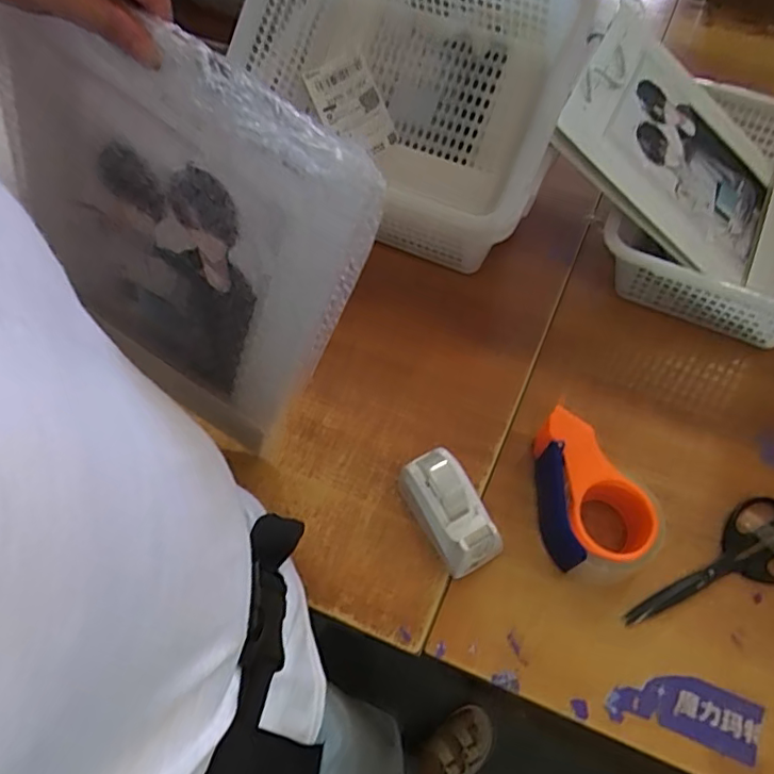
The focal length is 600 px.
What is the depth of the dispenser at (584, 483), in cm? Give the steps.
Edge pixels: (564, 407), (564, 573)
Physical size ≈ 15.7 cm
Apparent size = 573 − 407 = 166 px
Depth = focal length × physical size ÷ apparent size = 600 × 15.7 ÷ 166 = 56.7 cm
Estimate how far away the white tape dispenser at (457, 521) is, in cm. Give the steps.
Edge pixels: (417, 456), (481, 566)
Physical size ≈ 11.7 cm
Apparent size = √((481 − 417)² + (566 − 456)²) = 127 px
Depth = focal length × physical size ÷ apparent size = 600 × 11.7 ÷ 127 = 55.3 cm
